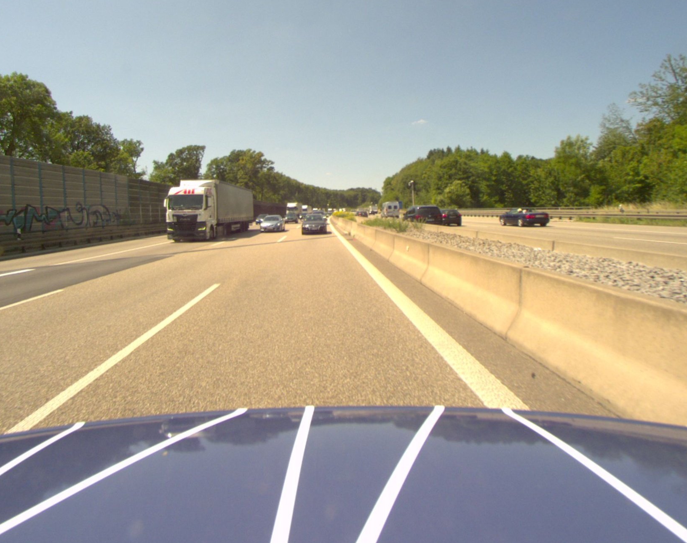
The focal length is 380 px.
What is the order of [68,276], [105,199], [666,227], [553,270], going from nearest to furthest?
1. [553,270]
2. [68,276]
3. [666,227]
4. [105,199]

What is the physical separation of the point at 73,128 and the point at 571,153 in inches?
2835

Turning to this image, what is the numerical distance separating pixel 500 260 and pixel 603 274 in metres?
1.74

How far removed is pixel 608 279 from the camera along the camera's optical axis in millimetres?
5381

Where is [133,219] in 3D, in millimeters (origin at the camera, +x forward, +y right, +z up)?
(30336, -17682, 4332)

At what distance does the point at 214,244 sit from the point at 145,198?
15.7m

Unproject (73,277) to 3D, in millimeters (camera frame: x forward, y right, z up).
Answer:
(10588, -7849, -192)

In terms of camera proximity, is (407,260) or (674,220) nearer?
(407,260)

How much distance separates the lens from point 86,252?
18724mm

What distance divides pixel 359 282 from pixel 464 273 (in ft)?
10.6

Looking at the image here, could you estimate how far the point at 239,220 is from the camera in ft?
103

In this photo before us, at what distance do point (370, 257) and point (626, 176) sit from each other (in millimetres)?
43348

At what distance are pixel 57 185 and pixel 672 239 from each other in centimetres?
3040

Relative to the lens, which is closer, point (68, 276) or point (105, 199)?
point (68, 276)

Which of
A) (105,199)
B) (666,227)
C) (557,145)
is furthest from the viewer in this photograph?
(557,145)

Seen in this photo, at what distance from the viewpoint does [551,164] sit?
45.6 metres

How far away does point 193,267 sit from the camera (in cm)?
1222

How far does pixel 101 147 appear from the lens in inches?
2255

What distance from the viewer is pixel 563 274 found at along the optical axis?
18.5 ft

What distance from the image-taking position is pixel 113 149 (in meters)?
62.6

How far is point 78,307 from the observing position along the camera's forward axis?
710 centimetres

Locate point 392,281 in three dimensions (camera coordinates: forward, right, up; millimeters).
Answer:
(9029, 1069, -170)
